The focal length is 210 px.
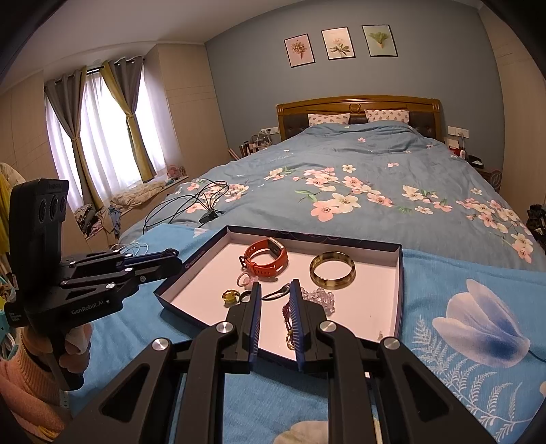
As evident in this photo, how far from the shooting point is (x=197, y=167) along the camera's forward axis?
249.6 cm

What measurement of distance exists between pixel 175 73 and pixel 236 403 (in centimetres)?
300.1

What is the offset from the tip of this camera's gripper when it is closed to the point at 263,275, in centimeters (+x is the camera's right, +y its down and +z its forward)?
(-1.6, 1.7, 16.1)

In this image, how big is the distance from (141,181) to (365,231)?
2632 millimetres

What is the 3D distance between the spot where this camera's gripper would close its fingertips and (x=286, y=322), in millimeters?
111

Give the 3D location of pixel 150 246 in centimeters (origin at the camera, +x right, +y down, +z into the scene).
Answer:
(-29.7, 2.3, 44.3)

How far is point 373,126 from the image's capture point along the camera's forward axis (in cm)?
151.1

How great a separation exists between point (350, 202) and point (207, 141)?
2563 millimetres

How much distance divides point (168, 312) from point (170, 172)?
8.527ft

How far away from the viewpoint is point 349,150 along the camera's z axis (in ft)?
3.782

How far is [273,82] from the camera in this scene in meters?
2.008

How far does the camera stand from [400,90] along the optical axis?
4.614ft

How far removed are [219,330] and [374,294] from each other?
21.4 cm

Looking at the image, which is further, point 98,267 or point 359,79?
point 359,79

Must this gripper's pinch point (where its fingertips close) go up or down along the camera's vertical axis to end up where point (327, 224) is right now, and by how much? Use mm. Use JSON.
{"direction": "up", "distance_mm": 67}

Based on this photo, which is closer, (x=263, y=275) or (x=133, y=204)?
(x=263, y=275)

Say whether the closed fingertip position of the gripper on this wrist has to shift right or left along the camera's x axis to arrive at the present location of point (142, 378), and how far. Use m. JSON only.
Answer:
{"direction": "left", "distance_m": 0.045}

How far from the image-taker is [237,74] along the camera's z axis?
2.116 meters

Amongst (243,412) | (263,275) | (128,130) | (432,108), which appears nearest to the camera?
(243,412)

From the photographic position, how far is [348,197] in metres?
0.582

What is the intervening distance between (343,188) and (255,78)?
234.2 cm

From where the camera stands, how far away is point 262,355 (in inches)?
7.04

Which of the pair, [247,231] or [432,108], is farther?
[432,108]

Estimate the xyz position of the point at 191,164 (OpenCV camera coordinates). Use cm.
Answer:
(-105.0, -91.7, 241.2)

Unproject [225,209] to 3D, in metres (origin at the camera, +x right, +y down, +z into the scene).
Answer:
(-0.189, -0.105, 0.794)

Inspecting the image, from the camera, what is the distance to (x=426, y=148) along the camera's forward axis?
44.22 inches

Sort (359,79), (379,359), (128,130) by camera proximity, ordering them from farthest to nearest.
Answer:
(128,130) → (359,79) → (379,359)
